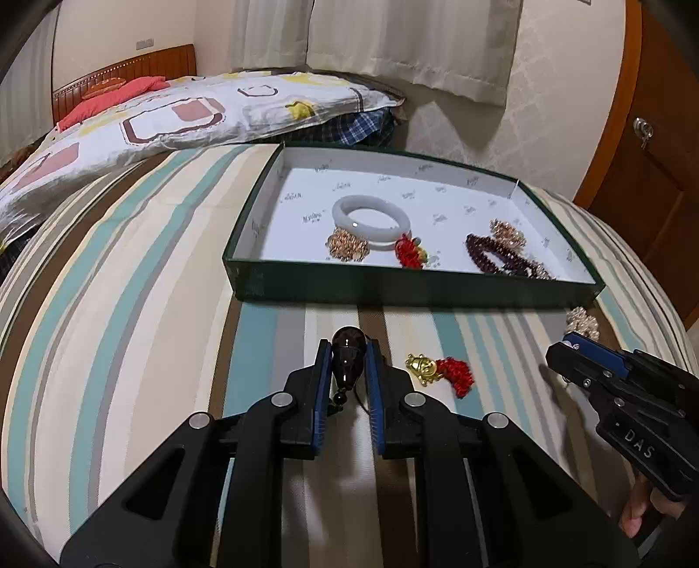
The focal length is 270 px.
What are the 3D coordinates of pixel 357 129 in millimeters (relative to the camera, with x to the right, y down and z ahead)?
(24, -483, 752)

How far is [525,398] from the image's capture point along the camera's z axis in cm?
13.4

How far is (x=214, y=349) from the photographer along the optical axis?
137mm

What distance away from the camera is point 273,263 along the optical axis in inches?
5.60

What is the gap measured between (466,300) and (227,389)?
6.27 inches

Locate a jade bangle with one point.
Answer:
(371, 219)

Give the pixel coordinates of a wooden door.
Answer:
(647,166)

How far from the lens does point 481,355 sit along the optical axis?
0.511 ft

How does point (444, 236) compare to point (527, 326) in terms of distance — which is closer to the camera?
point (527, 326)

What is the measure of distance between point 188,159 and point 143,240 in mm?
212

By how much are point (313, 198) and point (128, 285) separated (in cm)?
18.8

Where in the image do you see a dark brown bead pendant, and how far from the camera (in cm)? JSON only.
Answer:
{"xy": [348, 356], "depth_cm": 11.2}

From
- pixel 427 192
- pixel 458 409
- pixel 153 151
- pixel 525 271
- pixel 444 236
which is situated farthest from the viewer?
pixel 153 151

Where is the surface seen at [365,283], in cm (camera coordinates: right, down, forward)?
(0.9, 0.1, 15.7)

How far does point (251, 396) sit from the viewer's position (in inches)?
4.81

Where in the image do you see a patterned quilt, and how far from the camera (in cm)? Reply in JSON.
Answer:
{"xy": [153, 118], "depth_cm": 41.9}

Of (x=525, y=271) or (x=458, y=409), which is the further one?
(x=525, y=271)

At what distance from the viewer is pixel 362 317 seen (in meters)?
0.166

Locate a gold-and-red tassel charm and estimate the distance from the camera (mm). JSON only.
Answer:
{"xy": [441, 369], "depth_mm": 139}

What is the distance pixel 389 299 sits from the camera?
0.557ft

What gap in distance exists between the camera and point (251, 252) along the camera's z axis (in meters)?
0.190

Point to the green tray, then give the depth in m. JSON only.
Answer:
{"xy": [415, 289], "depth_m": 0.162}

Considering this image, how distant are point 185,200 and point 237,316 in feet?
0.561
